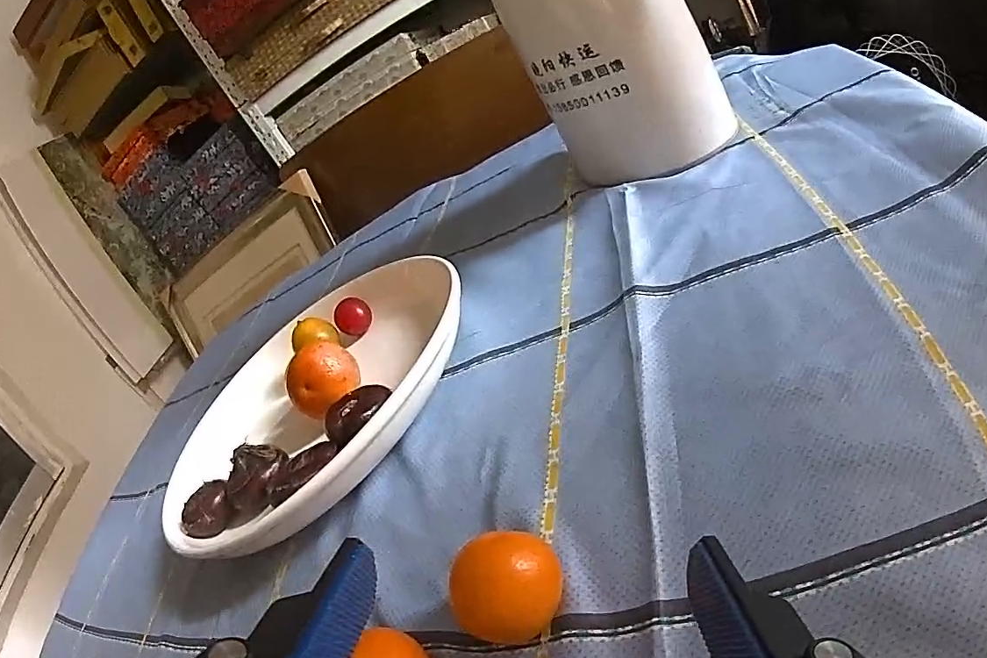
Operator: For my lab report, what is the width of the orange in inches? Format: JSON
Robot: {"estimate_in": 1.4}
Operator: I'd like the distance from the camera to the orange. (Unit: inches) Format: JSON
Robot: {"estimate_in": 6.1}
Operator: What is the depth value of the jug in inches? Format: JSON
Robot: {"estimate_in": 11.7}
